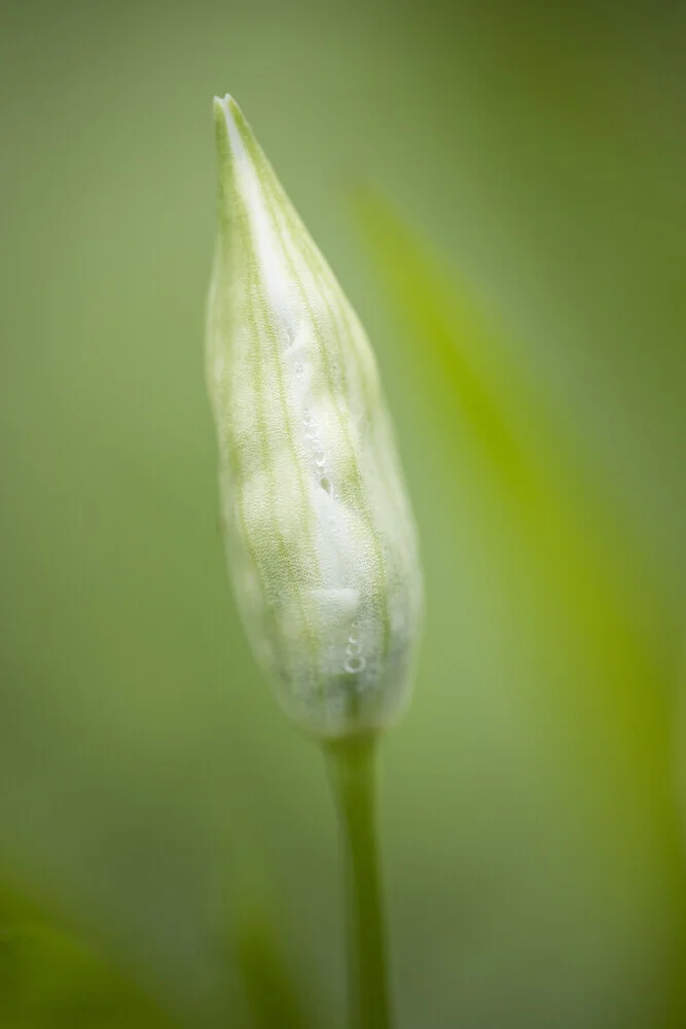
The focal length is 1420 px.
### The bud sheath — how long is it? (in cm) Answer in JSON.
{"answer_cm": 3.2}

### Planning a pinch grasp on the bud sheath: how wide is it? (in cm) Answer in JSON.
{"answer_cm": 0.9}

